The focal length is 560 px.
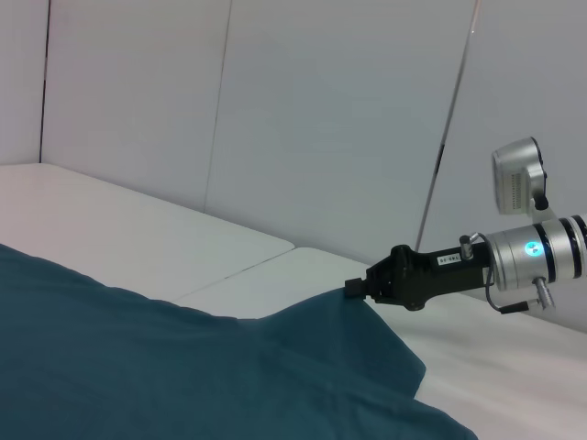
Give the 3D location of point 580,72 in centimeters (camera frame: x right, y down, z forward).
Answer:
(36.3, -18.8, 70.0)

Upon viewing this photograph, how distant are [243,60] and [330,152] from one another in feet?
0.693

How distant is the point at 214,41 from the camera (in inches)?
36.50

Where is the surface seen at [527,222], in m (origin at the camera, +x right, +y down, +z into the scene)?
(0.325, -0.002, 0.762)

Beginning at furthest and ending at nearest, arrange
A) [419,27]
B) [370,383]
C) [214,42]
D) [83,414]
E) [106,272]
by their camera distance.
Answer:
[214,42] → [419,27] → [106,272] → [370,383] → [83,414]

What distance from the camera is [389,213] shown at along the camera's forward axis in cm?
84.5

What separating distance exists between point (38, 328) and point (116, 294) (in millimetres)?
97

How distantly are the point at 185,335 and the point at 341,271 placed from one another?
33.6 cm

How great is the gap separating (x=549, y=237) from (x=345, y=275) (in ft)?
1.093

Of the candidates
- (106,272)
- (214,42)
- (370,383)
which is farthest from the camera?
(214,42)

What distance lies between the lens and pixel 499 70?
0.740 m

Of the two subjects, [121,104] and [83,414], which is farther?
[121,104]

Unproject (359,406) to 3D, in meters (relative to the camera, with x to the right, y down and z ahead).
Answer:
(0.059, 0.151, 0.462)

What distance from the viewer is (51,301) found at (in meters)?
0.559

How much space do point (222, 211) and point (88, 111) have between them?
1.109ft

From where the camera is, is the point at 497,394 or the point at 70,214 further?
the point at 70,214

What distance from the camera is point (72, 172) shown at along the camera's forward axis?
1094 millimetres

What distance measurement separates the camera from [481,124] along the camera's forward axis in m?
0.764

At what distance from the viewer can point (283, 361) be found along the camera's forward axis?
1.654 ft

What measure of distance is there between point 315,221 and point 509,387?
420mm

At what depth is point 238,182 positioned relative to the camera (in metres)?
0.954

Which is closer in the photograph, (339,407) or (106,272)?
(339,407)

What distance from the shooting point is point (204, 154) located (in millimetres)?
975
